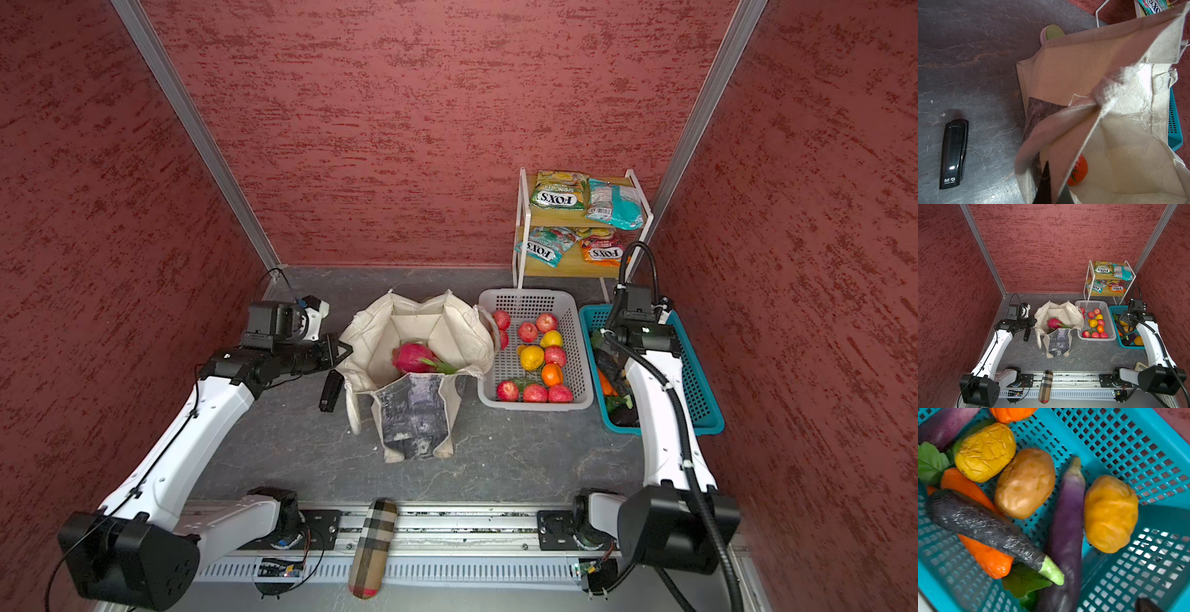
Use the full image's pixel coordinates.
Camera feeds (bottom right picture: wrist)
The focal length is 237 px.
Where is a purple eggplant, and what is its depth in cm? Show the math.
Position in the image: (1065, 538)
Edges: (1045, 545), (1081, 552)
Size in pixels = sqrt((1081 - 1045)^2 + (552 - 545)^2) = 37 px
True size ≈ 4.1 cm
Distance = focal length * true size / size in pixels = 237 * 4.1 / 37 = 26.3 cm
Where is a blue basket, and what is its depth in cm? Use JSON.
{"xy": [1105, 421], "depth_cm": 28.0}
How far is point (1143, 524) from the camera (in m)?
0.305
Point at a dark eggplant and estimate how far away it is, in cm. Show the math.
Position in the image: (992, 534)
Edges: (928, 498), (1053, 561)
Size in pixels = sqrt((1053 - 928)^2 + (561 - 498)^2) = 140 px
True size ≈ 14.4 cm
Distance = focal length * true size / size in pixels = 237 * 14.4 / 140 = 24.4 cm
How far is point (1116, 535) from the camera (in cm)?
26.7
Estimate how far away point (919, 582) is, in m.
0.193
